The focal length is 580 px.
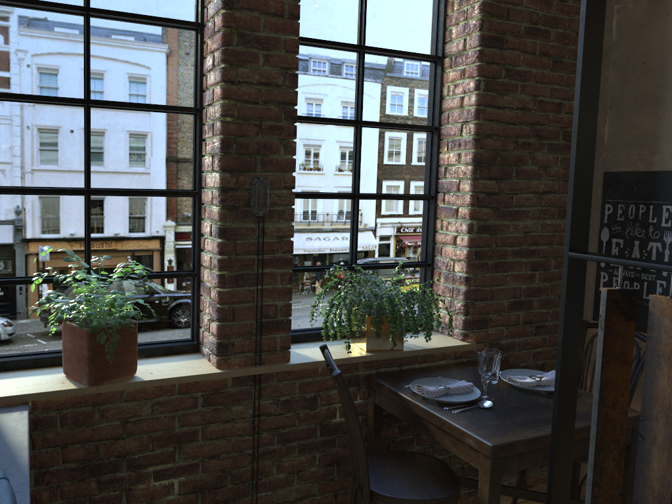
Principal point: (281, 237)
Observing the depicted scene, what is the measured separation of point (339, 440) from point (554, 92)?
1.94 meters

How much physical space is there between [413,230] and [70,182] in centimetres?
164

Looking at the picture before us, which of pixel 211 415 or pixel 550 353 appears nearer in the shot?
pixel 211 415

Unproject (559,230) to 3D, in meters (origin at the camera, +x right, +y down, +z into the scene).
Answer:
(1.40, -0.04, 2.92)

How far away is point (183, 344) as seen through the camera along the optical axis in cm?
244

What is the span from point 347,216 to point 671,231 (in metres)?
1.47

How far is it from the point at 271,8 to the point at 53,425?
5.61ft

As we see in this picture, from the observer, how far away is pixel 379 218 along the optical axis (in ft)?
9.27

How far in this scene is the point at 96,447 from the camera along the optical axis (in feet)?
6.87

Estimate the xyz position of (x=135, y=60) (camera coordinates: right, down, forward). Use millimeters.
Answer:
(-580, -700, 2296)

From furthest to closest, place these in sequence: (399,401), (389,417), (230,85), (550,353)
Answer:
(550,353) → (389,417) → (399,401) → (230,85)

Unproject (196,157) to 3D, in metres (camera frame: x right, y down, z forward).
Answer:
(-0.35, -0.33, 2.42)

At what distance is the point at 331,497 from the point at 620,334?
1.83 metres

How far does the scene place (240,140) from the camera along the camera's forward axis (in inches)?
86.4

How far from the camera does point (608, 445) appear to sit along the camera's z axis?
3.35ft

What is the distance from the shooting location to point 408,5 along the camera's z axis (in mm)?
2781

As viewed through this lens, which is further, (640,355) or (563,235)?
(563,235)

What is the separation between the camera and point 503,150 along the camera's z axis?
2.72m

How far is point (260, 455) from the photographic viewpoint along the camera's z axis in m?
2.35

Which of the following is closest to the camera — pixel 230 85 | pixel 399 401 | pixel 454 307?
pixel 230 85

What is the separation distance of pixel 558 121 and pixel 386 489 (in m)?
1.93

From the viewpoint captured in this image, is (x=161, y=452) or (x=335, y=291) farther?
(x=335, y=291)

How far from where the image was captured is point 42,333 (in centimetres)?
225
